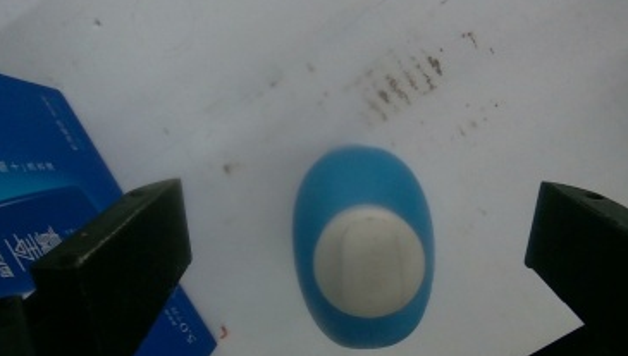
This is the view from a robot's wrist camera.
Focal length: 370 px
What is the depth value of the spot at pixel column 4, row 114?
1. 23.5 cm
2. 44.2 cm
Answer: 1
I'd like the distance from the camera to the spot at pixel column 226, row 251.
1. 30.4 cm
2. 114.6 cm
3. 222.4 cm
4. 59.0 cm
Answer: 1
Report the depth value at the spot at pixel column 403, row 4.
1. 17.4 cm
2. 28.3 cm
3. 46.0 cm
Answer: 2
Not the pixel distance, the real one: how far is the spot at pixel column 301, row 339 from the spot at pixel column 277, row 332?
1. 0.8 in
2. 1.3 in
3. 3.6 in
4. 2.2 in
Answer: 1
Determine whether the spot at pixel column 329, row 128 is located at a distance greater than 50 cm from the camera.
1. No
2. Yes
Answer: 1
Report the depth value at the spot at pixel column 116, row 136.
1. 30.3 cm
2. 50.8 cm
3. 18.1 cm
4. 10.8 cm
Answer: 1
